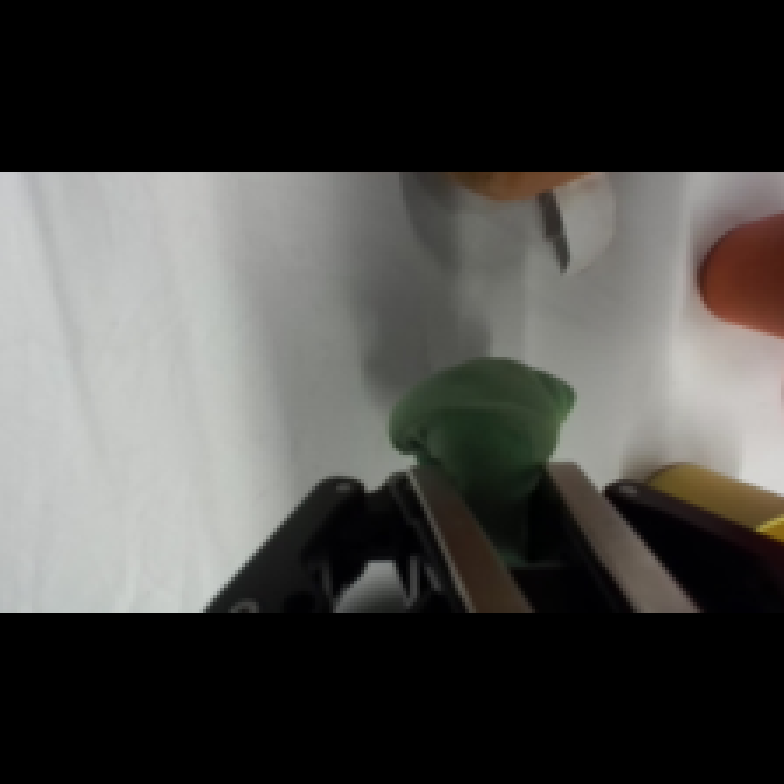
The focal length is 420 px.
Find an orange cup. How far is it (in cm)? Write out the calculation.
Location: (740, 281)
Endpoints: (742, 225), (742, 323)
Apparent size = 323 - 225 = 98 px
Actual size: about 5.3 cm
Depth = focal length * actual size / apparent size = 420 * 5.3 / 98 = 22.7 cm
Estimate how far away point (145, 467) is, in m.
0.26
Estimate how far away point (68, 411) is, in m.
0.25
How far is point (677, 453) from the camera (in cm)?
27.3
